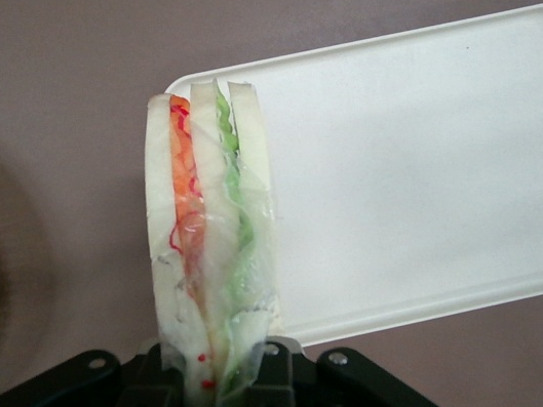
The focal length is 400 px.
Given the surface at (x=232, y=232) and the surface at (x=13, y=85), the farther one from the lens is the surface at (x=13, y=85).
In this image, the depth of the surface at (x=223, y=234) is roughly 112 mm.
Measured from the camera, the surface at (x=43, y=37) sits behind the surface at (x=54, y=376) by 228 mm.
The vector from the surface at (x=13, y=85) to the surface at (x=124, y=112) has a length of 98 mm.
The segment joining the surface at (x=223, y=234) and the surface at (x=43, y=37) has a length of 324 mm.
